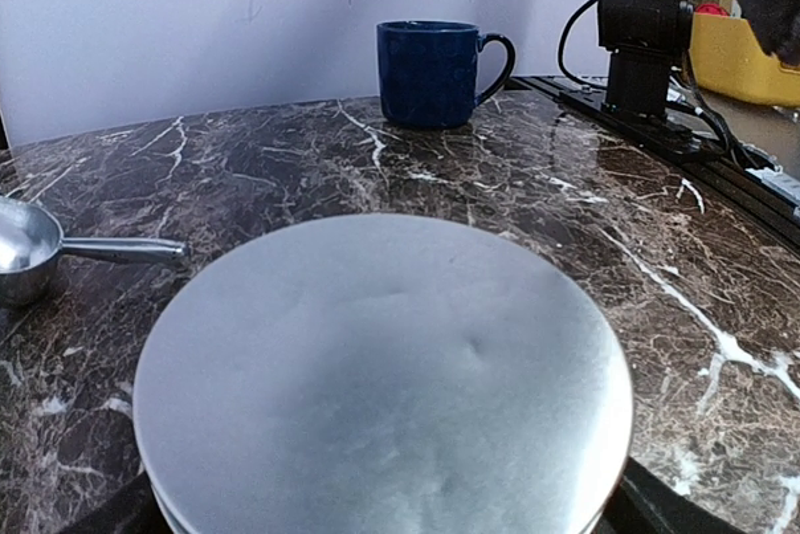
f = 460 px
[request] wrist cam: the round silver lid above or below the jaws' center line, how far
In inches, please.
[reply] Looks like 1.4 inches up.
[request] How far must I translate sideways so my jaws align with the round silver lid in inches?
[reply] I'd say 0.1 inches left.
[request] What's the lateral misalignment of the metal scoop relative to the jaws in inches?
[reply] From here, 7.4 inches left.
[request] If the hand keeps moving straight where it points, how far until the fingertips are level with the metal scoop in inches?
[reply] Approximately 3.8 inches.
